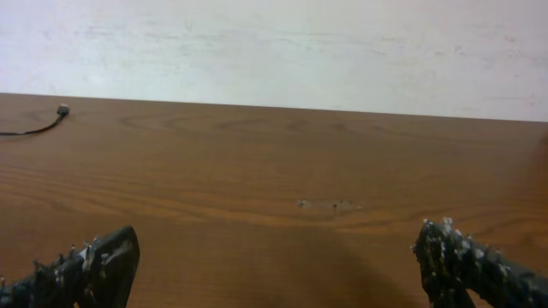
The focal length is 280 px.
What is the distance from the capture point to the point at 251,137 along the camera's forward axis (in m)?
0.505

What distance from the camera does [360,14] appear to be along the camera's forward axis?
1.647 feet

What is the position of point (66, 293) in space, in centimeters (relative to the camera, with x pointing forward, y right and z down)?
(6.3, -4.7, 3.2)

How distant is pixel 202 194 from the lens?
0.371 metres

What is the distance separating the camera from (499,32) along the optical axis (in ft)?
1.658

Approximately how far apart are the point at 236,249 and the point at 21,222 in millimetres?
255

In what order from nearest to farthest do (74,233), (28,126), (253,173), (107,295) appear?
1. (107,295)
2. (74,233)
3. (253,173)
4. (28,126)

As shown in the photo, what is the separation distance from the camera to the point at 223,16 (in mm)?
519

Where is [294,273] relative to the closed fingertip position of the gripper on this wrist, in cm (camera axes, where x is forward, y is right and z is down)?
(18.2, 2.4, 8.6)

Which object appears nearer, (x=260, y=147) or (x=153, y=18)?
(x=260, y=147)

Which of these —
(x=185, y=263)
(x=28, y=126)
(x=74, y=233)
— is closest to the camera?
(x=185, y=263)

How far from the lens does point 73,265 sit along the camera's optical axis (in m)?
0.067

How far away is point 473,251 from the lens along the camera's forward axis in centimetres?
7.5

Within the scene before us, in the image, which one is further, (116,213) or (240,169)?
(240,169)

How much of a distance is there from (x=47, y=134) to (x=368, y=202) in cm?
55.4

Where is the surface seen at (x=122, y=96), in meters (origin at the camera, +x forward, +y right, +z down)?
(0.618, -0.334, -0.126)

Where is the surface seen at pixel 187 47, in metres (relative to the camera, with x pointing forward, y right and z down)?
(0.553, -0.168, -0.210)

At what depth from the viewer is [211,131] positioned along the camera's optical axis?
0.519m

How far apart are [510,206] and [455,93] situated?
0.279m

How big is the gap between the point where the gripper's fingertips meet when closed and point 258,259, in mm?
209

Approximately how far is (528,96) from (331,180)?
1.587 ft

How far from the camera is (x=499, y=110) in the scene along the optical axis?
1.890 ft

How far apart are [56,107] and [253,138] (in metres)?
0.437

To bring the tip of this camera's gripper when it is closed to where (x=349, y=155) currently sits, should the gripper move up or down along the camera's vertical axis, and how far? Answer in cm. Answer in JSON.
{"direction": "up", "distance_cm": 3.0}

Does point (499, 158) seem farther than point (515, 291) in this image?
Yes

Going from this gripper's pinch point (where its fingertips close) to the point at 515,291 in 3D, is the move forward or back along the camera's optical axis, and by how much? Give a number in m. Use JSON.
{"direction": "back", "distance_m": 0.035}

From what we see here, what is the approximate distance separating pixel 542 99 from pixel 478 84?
0.139 metres
